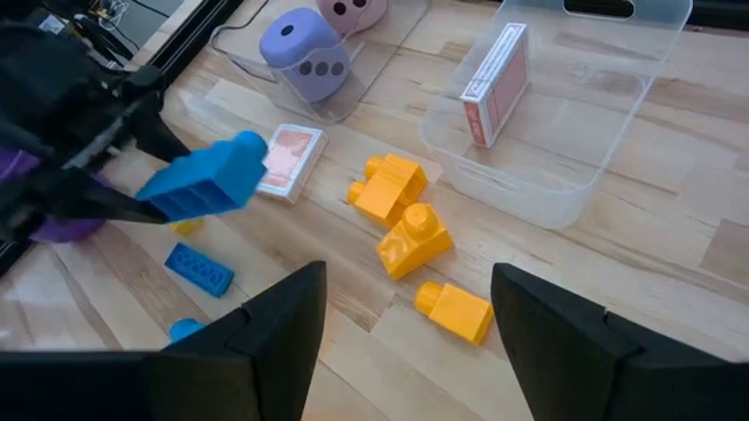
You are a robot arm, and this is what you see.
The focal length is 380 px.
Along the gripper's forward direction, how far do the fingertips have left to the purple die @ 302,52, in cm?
~36.5 centimeters
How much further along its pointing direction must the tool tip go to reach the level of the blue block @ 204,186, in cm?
~15.0 centimeters
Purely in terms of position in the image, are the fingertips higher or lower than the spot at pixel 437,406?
higher
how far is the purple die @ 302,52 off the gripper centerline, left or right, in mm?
93 millimeters left
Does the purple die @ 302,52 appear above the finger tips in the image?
yes
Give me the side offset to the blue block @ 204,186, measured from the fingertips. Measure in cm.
12.7 centimeters left
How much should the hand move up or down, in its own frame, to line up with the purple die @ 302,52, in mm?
74 millimeters up
